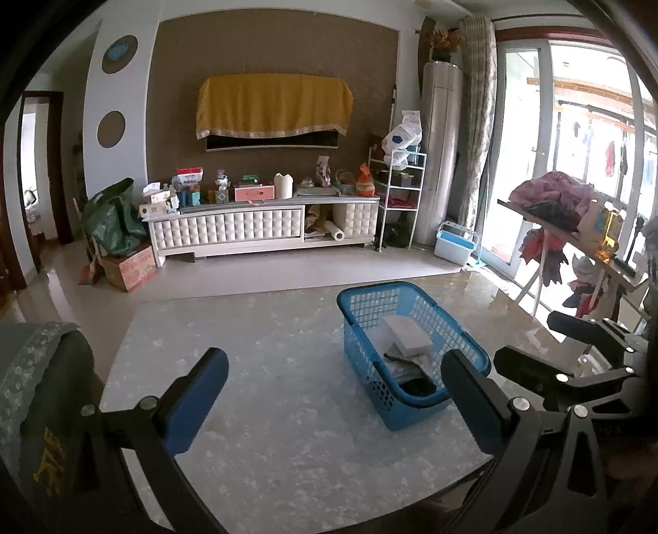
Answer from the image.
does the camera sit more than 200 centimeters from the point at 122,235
no
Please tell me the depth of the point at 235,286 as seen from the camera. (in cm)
141.7 centimeters.
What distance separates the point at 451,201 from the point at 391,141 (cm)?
About 87.1 centimeters apart.
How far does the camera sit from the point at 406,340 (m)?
Around 0.390 meters.
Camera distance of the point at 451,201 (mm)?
The camera is 2083 millimeters from the point at 451,201.
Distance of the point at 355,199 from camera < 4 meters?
yes
